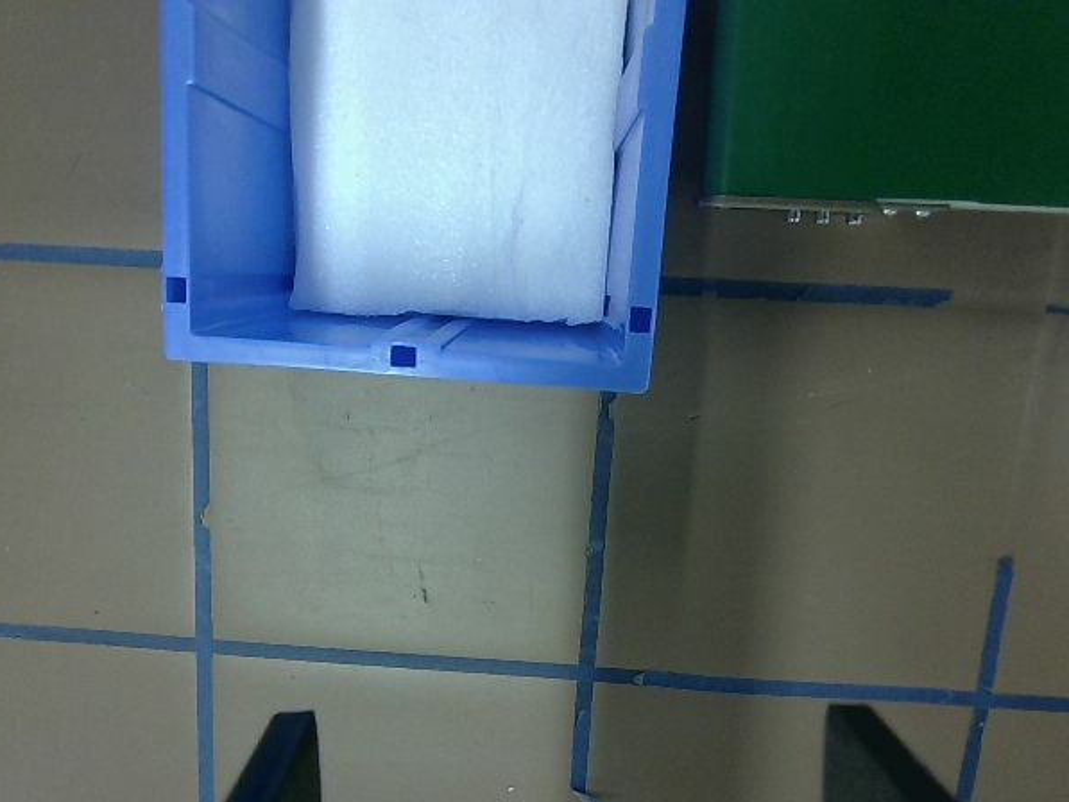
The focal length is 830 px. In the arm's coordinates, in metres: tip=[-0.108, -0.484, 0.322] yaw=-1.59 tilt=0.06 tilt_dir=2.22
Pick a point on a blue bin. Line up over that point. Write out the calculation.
Blue bin: at (228, 183)
Where the gripper would land: (552, 446)
Gap right in the image ~ -0.142 m
Gap up in the image ~ 0.138 m
Image right, in the arm's axes = (cos(yaw), sin(yaw)) = (cos(-1.59), sin(-1.59)) = (-0.019, -1.000)
Image up, in the arm's axes = (-sin(yaw), cos(yaw)) = (1.000, -0.019)
Move = gap right * image right + gap up * image up = -0.142 * (-0.019, -1.000) + 0.138 * (1.000, -0.019) = (0.141, 0.139) m
Target = tip + move = (-0.108, -0.484) + (0.141, 0.139) = (0.033, -0.345) m
Length of the move = sqrt(0.141**2 + 0.139**2) = 0.198 m
Lined up before moving (within 0.02 m)? 0.198 >= 0.02, so no
